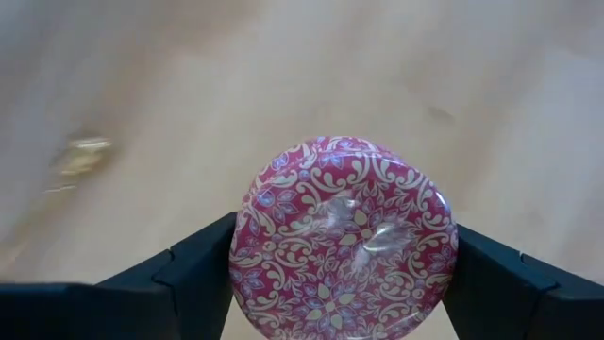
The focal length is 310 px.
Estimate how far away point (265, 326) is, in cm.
8.7
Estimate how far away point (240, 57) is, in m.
0.255
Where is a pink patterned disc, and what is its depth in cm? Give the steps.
Location: (343, 256)
Edge pixels: (233, 238), (457, 238)
Span in the image = 457 - 233 = 224 px
Actual span: about 6.1 cm
Distance from the camera = focal length * actual span / span in the image = 310 * 6.1 / 224 = 8.4 cm
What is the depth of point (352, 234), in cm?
8.3
